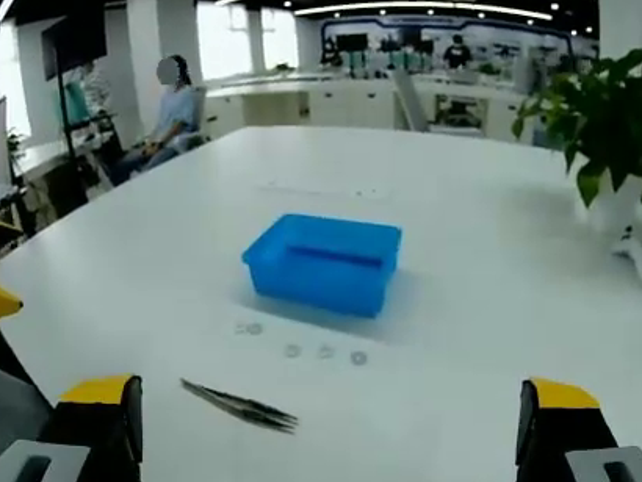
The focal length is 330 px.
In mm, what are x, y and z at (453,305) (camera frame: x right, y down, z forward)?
(152, 77, 357)

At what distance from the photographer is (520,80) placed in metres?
2.425

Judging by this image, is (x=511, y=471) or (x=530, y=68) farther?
(x=530, y=68)

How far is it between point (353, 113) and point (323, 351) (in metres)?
2.656

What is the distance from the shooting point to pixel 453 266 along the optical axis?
16.45 inches

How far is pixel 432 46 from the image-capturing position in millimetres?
4376

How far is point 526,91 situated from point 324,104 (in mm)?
1912

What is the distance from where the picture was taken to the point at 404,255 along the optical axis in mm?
451

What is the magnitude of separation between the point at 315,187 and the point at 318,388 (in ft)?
1.527

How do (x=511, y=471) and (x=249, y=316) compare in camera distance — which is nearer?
(x=511, y=471)

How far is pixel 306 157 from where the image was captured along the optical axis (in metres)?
0.859

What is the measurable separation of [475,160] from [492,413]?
71.3cm

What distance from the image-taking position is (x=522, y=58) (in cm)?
232.3

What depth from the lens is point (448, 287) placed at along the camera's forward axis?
0.385m

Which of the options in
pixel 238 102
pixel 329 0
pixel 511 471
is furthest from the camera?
pixel 329 0

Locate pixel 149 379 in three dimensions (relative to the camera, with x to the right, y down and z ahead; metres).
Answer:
(-0.174, 0.143, 0.284)

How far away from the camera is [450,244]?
464mm

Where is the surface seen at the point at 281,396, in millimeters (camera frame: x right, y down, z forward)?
(-36, 140, 273)

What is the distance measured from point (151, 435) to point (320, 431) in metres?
0.151

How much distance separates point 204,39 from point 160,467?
18.026 feet

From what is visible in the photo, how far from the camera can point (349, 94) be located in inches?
102.65

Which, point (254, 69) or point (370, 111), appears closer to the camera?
point (370, 111)

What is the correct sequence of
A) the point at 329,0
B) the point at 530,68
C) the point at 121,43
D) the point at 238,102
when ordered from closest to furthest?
the point at 530,68 → the point at 238,102 → the point at 121,43 → the point at 329,0
